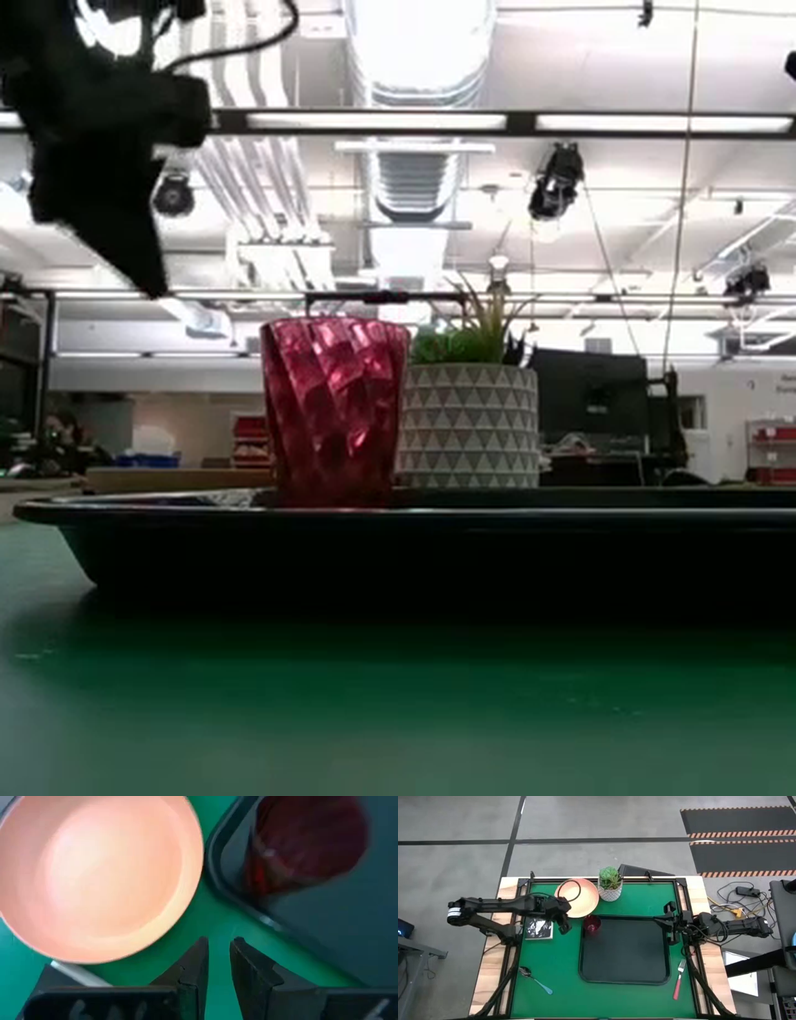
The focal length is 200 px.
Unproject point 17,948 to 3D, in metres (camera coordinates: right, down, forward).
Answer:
(-0.251, 0.052, 0.272)

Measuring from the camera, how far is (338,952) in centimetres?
26.3

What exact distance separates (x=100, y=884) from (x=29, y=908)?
0.090 m

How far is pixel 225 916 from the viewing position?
269 mm

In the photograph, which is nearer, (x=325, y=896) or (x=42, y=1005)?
(x=42, y=1005)

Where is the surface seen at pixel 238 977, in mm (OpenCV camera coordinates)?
(16, 29, 88)

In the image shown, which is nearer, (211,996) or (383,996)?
(383,996)

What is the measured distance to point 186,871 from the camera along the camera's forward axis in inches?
10.38

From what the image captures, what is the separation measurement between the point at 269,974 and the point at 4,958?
35.5 centimetres

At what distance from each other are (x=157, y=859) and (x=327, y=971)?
27.1cm

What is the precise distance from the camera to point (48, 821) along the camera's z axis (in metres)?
0.273

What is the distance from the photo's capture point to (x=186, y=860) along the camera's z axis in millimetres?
268

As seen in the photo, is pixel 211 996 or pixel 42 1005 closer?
pixel 42 1005

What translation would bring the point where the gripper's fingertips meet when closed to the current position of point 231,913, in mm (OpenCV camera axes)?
(31, -16, 161)

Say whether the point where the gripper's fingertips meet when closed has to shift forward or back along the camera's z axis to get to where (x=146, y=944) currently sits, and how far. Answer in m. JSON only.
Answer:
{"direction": "forward", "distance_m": 0.120}

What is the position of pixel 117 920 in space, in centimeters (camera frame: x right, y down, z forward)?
(-10.7, 1.2, 26.0)

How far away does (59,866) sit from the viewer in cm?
27.1

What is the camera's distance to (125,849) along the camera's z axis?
27.9 cm

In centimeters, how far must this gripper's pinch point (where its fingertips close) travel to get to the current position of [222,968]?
15.8

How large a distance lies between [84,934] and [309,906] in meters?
0.298

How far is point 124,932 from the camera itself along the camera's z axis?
0.255 meters

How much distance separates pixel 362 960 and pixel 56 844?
0.442 meters

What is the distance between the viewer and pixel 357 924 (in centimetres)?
27.0

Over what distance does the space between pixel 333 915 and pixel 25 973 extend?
1.389 ft

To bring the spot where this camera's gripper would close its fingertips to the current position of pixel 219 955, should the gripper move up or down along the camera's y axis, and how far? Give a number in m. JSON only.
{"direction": "down", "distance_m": 0.039}
